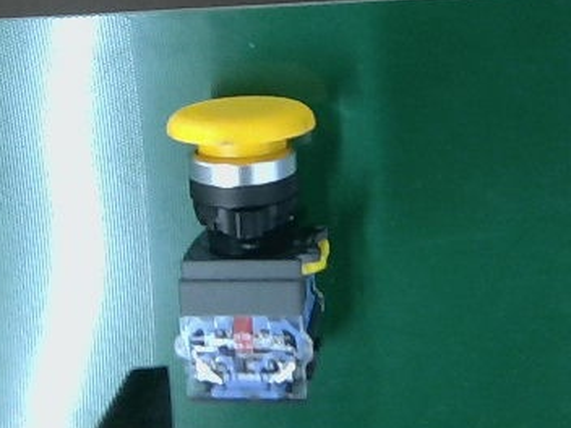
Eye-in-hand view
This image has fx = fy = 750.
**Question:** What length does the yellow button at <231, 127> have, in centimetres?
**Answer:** 4.0 cm

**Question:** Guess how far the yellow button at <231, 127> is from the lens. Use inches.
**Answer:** 7.9 in

